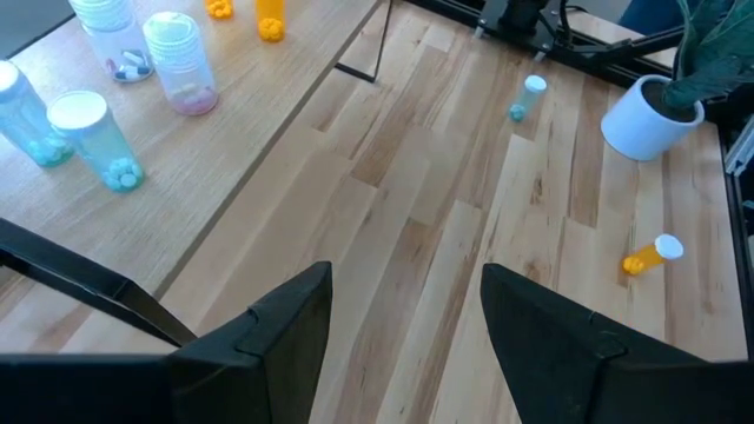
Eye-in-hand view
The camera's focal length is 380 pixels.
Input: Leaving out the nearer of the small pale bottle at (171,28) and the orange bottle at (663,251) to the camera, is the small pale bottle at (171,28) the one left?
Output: no
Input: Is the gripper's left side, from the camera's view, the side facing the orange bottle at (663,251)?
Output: no
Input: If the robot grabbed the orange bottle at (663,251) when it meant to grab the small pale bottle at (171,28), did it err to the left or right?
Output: right
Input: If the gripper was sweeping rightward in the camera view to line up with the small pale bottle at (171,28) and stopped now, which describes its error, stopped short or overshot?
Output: overshot
